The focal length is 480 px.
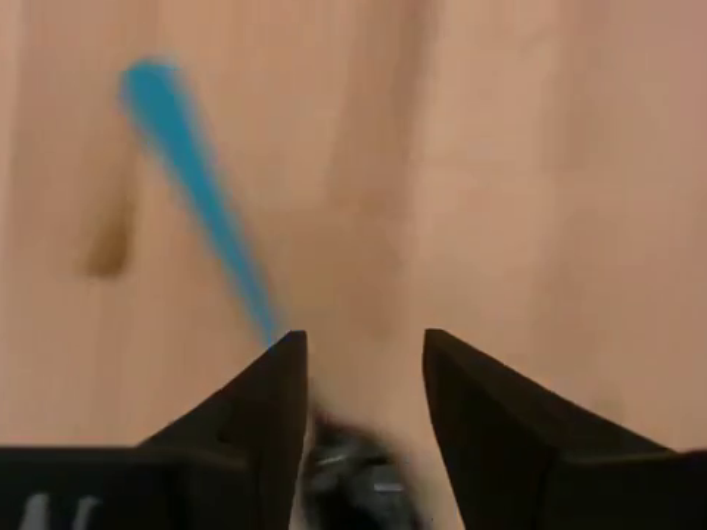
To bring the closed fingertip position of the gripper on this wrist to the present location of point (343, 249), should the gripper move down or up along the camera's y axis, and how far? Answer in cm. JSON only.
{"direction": "up", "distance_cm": 2.4}

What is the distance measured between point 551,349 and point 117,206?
156 millimetres

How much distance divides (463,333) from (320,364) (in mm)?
49

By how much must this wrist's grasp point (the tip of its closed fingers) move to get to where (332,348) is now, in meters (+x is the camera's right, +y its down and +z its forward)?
(-0.009, 0.009, 0.054)

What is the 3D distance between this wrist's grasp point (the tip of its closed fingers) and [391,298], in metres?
0.06

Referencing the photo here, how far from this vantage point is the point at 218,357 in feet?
0.54

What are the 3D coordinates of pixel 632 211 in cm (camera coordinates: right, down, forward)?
(9.0, -1.7, 16.2)

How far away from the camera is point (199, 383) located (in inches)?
6.46

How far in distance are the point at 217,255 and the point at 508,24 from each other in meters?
0.12

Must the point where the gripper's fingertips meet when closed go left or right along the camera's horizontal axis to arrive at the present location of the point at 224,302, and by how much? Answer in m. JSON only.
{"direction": "left", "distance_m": 0.047}

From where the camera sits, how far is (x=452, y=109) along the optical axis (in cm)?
16.1

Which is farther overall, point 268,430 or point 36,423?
point 36,423

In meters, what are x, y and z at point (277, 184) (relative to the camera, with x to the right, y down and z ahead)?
(-0.026, -0.027, 0.161)

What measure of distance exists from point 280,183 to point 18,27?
109 millimetres

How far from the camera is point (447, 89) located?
0.16 m

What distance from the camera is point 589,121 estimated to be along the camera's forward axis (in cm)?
16.1

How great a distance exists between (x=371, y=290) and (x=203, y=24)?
107mm

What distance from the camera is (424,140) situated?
16.1 centimetres

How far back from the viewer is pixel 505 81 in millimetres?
160

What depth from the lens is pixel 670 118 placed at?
161 millimetres

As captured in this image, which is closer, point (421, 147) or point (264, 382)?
point (264, 382)

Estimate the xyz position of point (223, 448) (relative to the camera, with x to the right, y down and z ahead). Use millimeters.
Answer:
(-16, 22, 56)

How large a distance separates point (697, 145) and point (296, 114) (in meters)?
0.13

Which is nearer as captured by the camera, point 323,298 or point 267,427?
point 267,427

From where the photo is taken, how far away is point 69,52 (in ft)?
0.52
